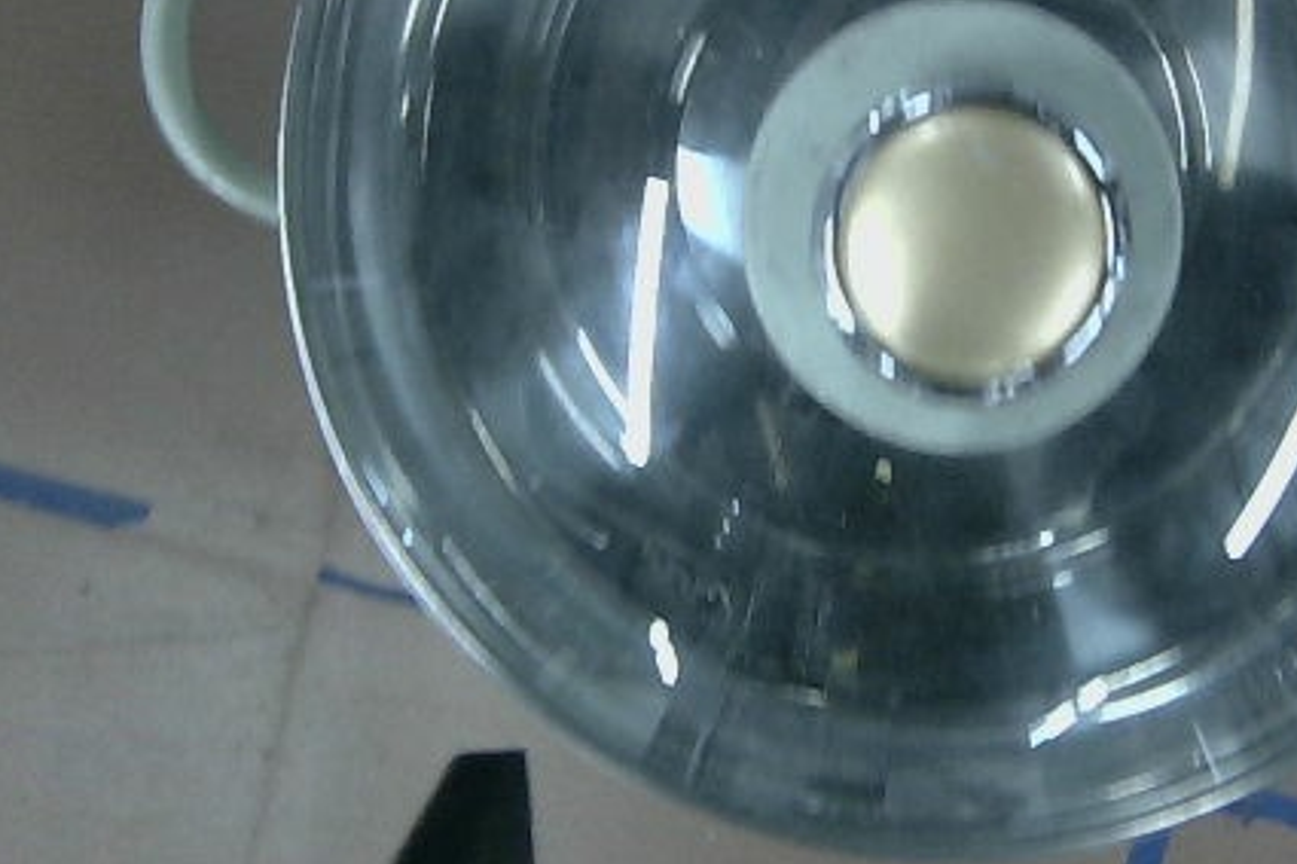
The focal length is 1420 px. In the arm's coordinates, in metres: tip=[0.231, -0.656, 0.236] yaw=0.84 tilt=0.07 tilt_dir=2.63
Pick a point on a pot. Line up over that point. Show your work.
Pot: pixel (947, 206)
Where the gripper would land: (908, 430)
Gap right in the picture: about 0.003 m
Gap up in the picture: about 0.063 m
Picture right, in the arm's axes = (cos(yaw), sin(yaw)) = (cos(0.84), sin(0.84)) = (0.667, 0.745)
Picture up, in the arm's axes = (-sin(yaw), cos(yaw)) = (-0.745, 0.667)
Move = gap right * picture right + gap up * picture up = 0.003 * (0.667, 0.745) + 0.063 * (-0.745, 0.667) = (-0.045, 0.044) m
Target = tip + move = (0.231, -0.656) + (-0.045, 0.044) = (0.186, -0.612) m
Distance to move = sqrt((-0.045)^2 + 0.044^2) = 0.063 m
Lined up before the move (within 0.02 m)? 0.063 >= 0.02, so no
